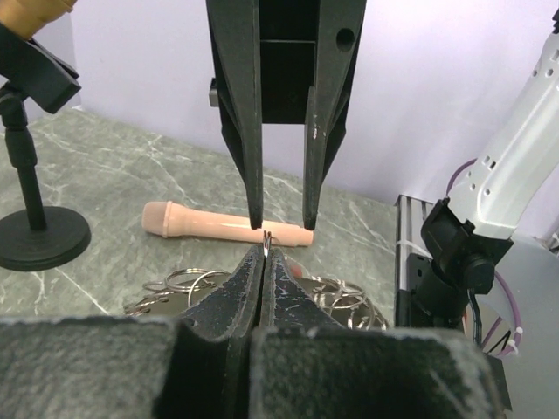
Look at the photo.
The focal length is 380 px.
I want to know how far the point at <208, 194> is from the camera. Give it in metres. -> 0.622 meters.
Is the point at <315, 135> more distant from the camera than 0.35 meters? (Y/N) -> N.
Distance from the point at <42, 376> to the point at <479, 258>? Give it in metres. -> 0.430 meters.
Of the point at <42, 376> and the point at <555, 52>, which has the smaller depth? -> The point at <42, 376>.
